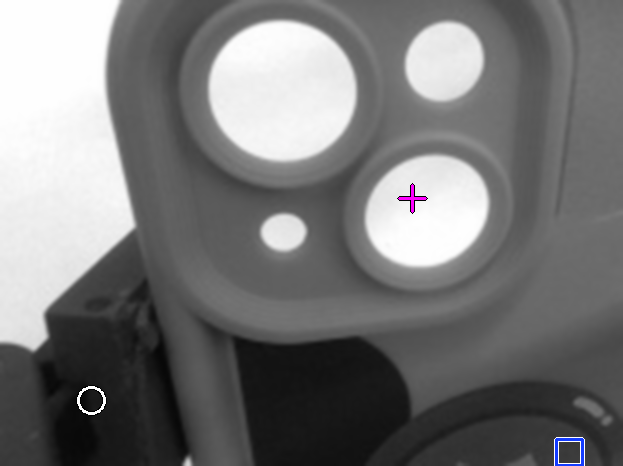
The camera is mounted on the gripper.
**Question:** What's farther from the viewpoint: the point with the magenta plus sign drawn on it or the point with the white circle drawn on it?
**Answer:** point with the magenta plus sign drawn on it

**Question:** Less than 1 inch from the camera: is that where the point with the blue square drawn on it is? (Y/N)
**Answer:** N

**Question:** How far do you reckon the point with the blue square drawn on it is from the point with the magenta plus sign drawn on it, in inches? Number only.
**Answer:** 6.8

